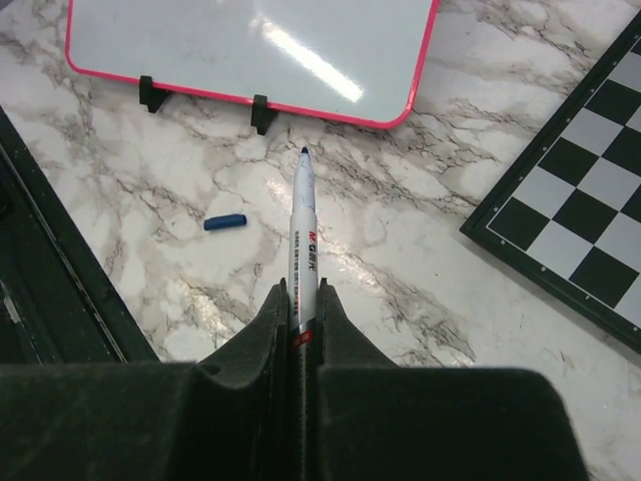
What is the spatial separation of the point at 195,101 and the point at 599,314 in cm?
44.7

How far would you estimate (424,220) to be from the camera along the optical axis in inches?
13.99

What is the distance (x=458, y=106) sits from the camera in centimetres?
38.7

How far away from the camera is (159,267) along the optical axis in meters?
0.394

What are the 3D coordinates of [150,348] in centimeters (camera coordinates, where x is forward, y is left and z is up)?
(36.9, 16.3, -10.0)

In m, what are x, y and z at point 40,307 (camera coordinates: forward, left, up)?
(0.406, 0.296, -0.067)

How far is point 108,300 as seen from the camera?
0.396m

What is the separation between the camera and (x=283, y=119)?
42.3 centimetres

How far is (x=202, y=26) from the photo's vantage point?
405 millimetres

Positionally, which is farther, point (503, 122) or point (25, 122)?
point (25, 122)

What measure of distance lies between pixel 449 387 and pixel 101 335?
1.404 ft

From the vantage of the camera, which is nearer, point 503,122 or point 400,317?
point 400,317

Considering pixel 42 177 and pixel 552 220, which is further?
pixel 42 177

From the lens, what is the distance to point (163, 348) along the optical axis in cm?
36.4

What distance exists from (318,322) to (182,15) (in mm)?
428

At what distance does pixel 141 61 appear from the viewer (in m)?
0.432

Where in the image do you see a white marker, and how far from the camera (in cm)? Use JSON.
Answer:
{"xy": [303, 229], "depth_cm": 14.0}

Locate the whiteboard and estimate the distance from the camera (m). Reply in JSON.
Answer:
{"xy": [250, 50], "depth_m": 0.391}

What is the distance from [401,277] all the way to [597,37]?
31.0 cm
